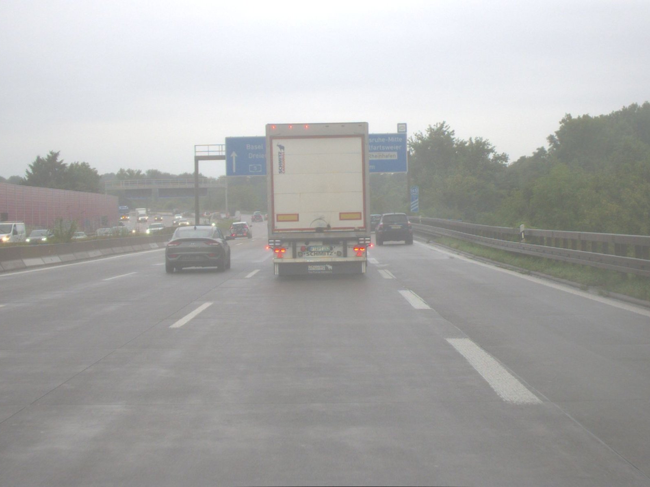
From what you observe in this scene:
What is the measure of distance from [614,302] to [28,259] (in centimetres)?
2916

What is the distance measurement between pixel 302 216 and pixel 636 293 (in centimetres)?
1081

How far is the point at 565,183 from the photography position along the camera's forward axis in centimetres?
6481

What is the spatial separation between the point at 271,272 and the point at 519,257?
38.0 ft

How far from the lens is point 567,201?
64556 millimetres

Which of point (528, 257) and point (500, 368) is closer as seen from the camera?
point (500, 368)

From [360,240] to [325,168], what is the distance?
1981 mm

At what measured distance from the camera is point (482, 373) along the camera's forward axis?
44.7ft

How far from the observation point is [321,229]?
112ft

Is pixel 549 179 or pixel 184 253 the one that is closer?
pixel 184 253

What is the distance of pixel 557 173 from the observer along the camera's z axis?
65.8 m

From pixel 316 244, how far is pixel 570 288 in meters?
7.30

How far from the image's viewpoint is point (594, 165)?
65210 millimetres

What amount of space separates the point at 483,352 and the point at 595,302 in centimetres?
938

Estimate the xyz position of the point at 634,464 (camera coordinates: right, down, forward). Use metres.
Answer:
(1.93, 1.37, 8.69)

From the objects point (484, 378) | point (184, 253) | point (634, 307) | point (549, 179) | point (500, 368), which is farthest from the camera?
point (549, 179)

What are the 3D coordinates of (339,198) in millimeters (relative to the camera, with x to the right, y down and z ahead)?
(342, -1111, 34220)

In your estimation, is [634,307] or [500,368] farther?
[634,307]

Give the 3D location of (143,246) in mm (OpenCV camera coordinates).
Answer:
(-10051, 167, 77212)

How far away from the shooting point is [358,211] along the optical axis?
1347 inches

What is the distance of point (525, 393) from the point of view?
477 inches

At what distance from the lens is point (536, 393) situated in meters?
12.2

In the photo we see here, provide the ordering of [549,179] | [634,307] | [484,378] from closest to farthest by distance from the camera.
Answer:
[484,378] < [634,307] < [549,179]
